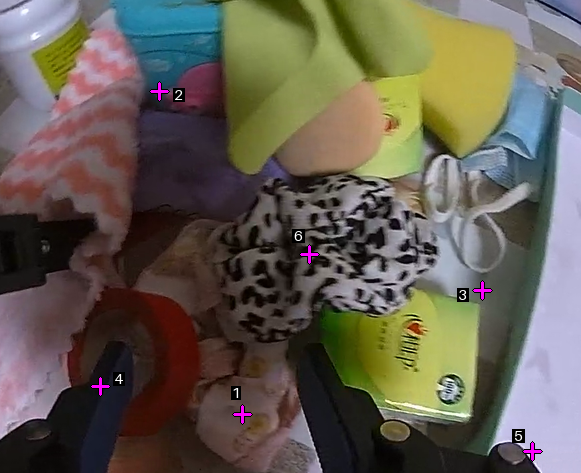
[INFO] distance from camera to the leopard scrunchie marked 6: 12.1 cm.
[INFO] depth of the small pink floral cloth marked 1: 13.1 cm.
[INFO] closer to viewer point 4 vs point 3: Point 4.
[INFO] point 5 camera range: 13.8 cm.
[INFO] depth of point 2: 17.0 cm.
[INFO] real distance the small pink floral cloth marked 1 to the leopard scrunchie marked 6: 6.0 cm.
